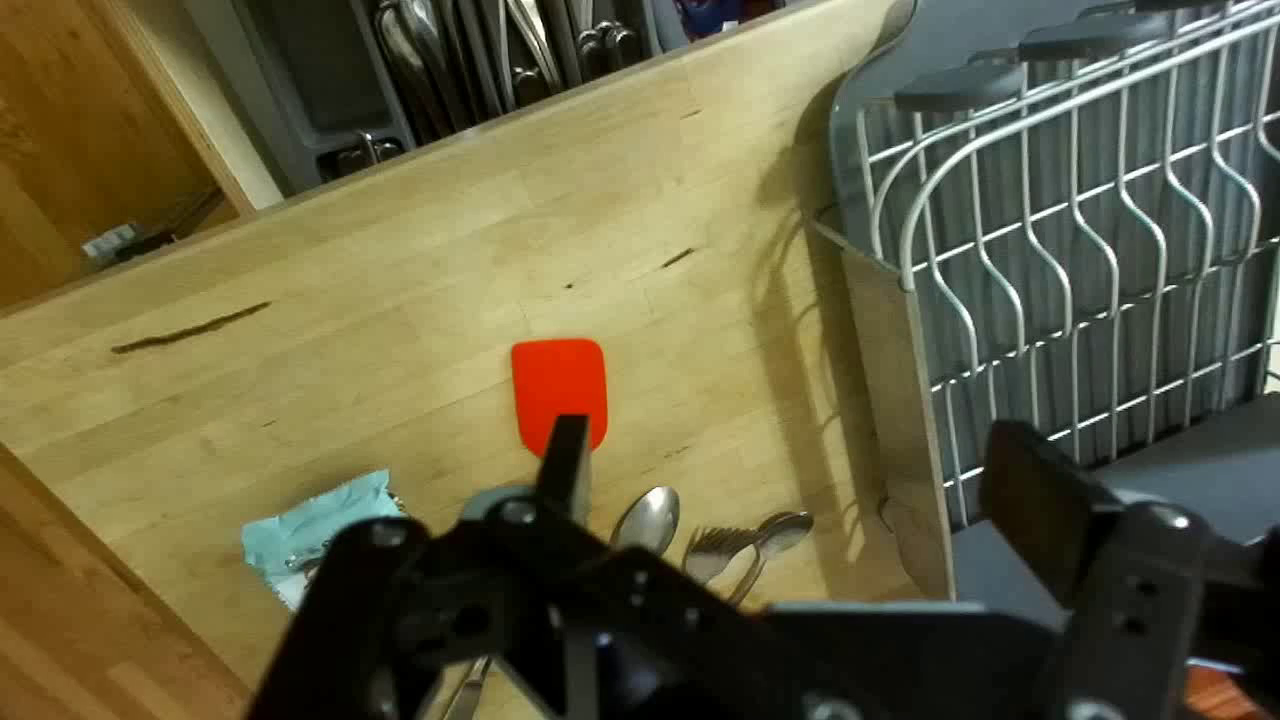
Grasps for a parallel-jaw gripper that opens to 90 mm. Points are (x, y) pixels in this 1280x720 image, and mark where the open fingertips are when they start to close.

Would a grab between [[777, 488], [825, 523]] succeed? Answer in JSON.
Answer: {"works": false, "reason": "slips"}

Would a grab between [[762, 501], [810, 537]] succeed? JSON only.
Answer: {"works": true}

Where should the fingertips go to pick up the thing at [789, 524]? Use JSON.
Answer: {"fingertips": [[758, 500], [805, 546]]}

